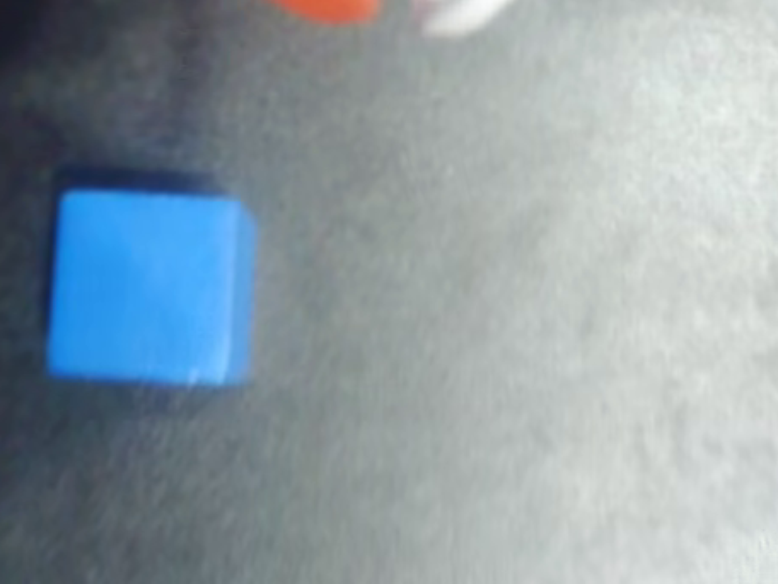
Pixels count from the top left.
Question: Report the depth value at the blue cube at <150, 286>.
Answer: 195 millimeters

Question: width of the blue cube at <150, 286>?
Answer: 40 millimeters

